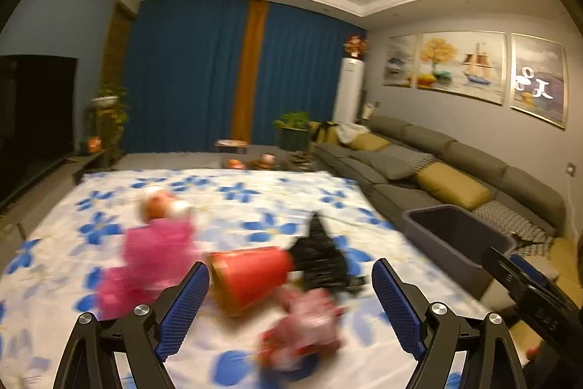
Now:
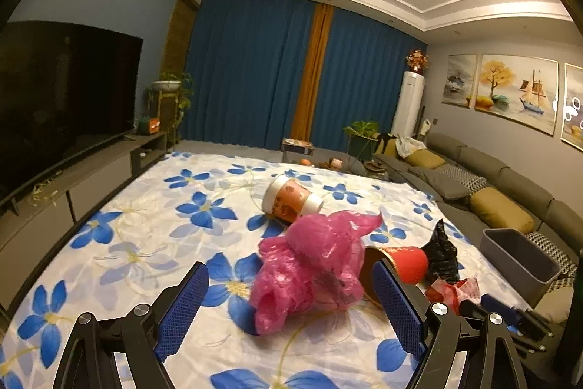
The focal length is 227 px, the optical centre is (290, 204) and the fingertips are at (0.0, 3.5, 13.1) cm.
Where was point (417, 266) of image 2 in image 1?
[267, 270]
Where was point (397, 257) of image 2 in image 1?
[235, 262]
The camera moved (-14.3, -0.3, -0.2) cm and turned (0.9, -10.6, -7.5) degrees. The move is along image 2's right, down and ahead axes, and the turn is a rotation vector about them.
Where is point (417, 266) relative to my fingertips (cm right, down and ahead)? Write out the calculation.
In image 1: (267, 270)
Lens distortion: too large to triangulate
Estimated depth ≈ 23.4 cm
Right of the camera ≈ 15.3 cm
Down from the camera ≈ 7.5 cm
From the fingertips = (right, down, depth) - fingertips = (15.3, 7.5, 23.4) - (0.0, 3.5, 13.1) = (15.3, 4.0, 10.3) cm
Between the fingers? no
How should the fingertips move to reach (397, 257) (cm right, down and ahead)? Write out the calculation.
In image 1: (235, 262)
Lens distortion: too large to triangulate
Estimated depth ≈ 22.6 cm
Right of the camera ≈ 11.8 cm
Down from the camera ≈ 5.9 cm
From the fingertips = (right, down, depth) - fingertips = (11.8, 5.9, 22.6) - (0.0, 3.5, 13.1) = (11.8, 2.4, 9.5) cm
Between the fingers? no
